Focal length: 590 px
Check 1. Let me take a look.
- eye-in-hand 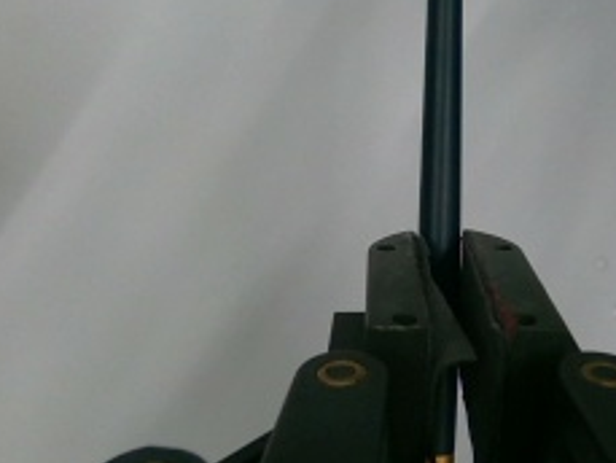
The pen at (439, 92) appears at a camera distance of 9 cm.
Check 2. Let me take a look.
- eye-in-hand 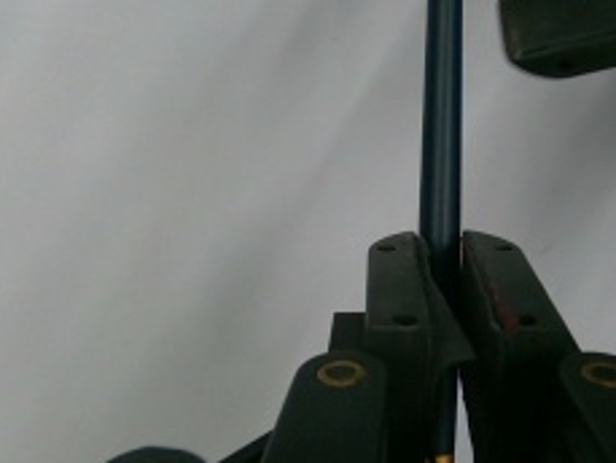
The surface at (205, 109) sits 18 cm from the camera.
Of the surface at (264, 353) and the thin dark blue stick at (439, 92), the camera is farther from the surface at (264, 353).
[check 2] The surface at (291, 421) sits 6 cm from the camera.
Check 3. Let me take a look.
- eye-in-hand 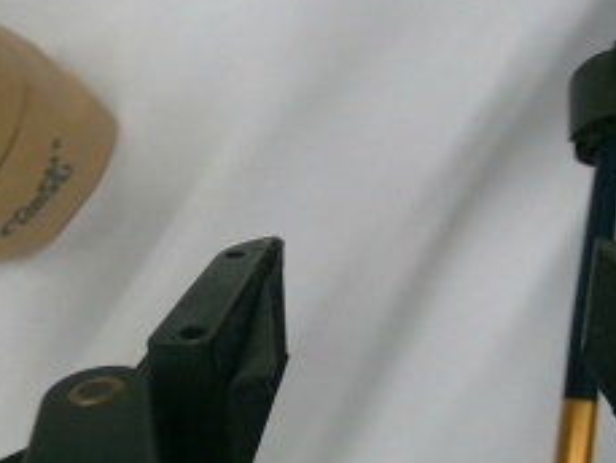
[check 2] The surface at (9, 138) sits 19 cm from the camera.
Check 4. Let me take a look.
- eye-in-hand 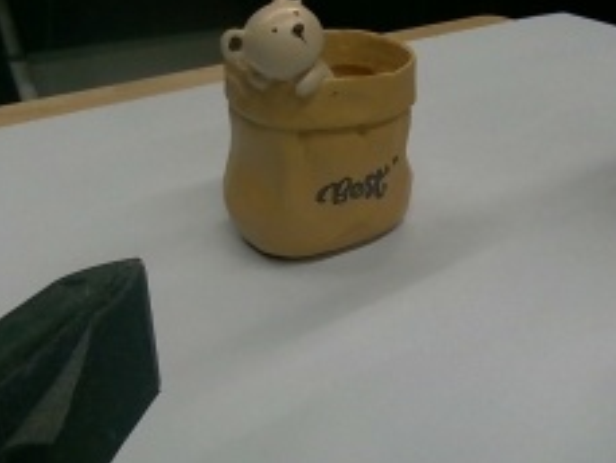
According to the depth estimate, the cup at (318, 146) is 22 cm from the camera.
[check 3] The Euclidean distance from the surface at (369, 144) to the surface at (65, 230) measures 13 cm.
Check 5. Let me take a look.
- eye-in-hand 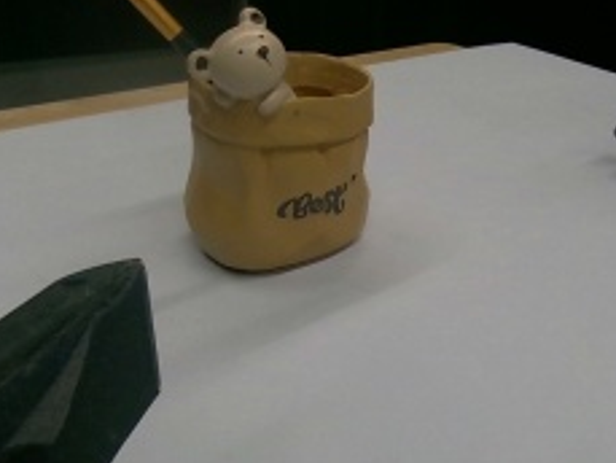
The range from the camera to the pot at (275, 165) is 23 cm.
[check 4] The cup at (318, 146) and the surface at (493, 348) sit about 10 cm from each other.
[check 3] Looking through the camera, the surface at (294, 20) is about 24 cm away.
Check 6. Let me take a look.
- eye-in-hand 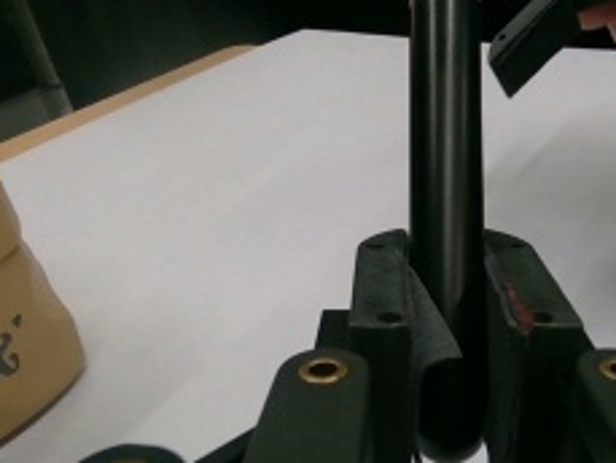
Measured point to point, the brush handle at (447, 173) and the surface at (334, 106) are 35 cm apart.
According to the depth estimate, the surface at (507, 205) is 28 cm from the camera.
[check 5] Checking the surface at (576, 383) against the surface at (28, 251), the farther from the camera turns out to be the surface at (28, 251).
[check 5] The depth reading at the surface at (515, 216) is 31 cm.
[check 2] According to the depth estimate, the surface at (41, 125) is 19 cm from the camera.
